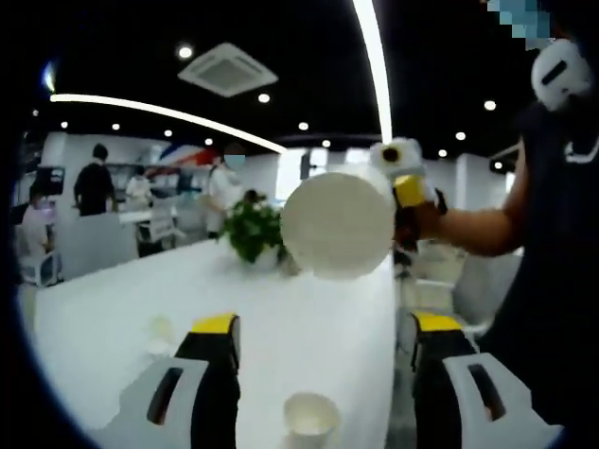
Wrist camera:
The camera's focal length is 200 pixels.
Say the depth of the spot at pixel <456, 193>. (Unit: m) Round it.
Roughly 3.95 m from the viewpoint.
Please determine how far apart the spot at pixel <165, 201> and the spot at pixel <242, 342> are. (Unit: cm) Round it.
Close to 274 cm.
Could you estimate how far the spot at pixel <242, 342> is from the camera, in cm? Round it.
Close to 41 cm.
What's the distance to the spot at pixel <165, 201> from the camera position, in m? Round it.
The camera is 2.40 m from the spot at pixel <165, 201>.
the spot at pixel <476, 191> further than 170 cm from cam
yes
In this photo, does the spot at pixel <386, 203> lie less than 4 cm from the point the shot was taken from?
no
